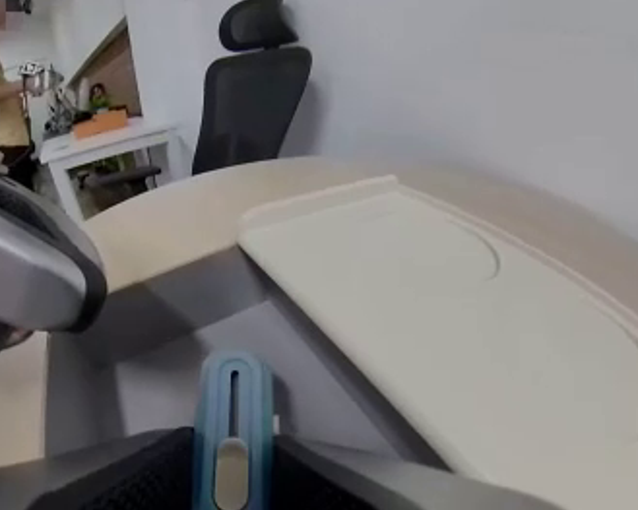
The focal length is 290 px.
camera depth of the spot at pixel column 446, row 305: 152 mm
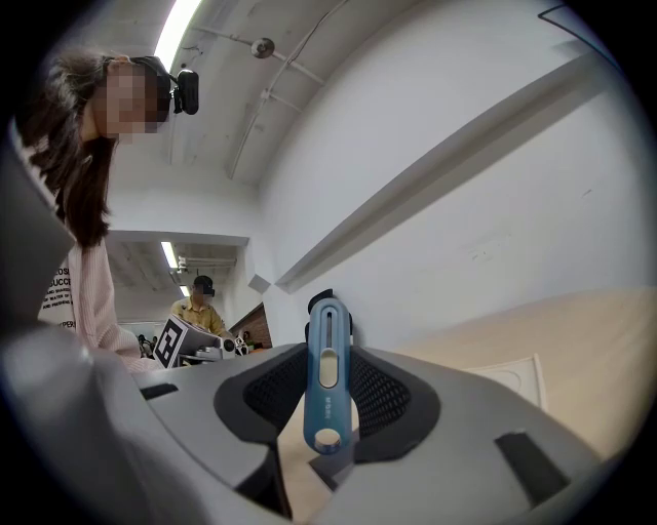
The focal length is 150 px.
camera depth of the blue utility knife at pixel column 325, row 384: 95 mm
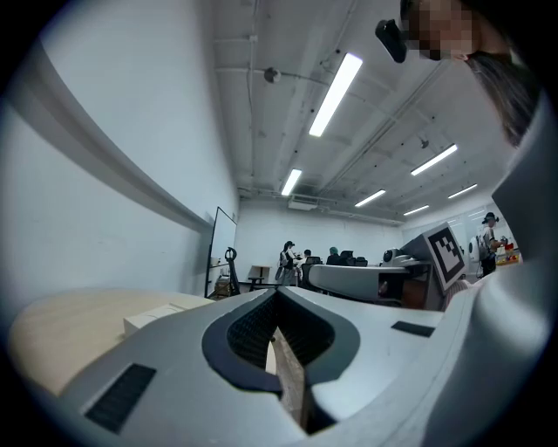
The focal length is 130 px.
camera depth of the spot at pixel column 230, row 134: 2066 mm
